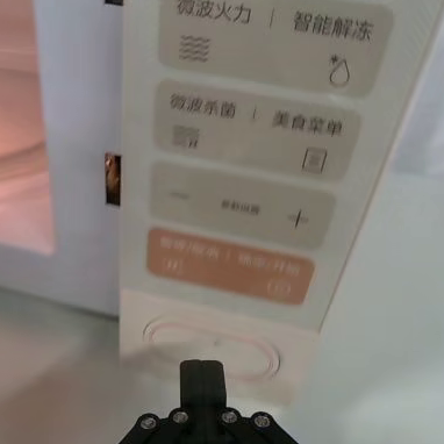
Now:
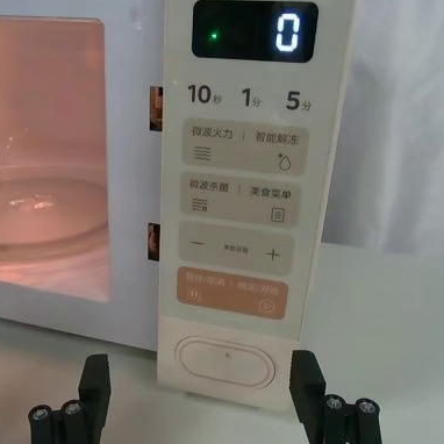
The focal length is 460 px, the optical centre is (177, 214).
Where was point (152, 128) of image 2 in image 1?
[109, 0]
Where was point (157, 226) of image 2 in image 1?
[118, 159]
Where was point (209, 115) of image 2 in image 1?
out of view
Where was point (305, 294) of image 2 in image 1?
[338, 276]
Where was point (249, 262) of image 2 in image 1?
[259, 227]
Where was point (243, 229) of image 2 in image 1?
[255, 179]
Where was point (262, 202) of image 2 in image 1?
[290, 139]
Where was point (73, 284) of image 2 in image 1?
[7, 225]
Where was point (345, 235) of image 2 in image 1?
hidden
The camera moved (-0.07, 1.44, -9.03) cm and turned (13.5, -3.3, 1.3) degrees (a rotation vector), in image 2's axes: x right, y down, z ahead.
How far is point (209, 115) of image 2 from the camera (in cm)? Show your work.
Same point in image 1: out of view, so can't triangulate
Depth by eye ≈ 21.4 cm
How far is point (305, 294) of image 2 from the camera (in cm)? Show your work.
Same point in image 1: (338, 276)
Lens distortion: small
Without the rotation = (338, 276) rotated by (-13.5, 3.3, -1.3) degrees = (383, 391)
Parallax in y = 391 − 294 = 97 px
Pixels from centre = 391 − 214 = 177 px
Depth = (focal length × move down − pixels from centre × move ahead) / parallax = (460 × 1.44 − 177 × (-9.03)) / 97 = (662.4 − (-1598.31)) / 97 = 2260.71 / 97 = 23.3 cm
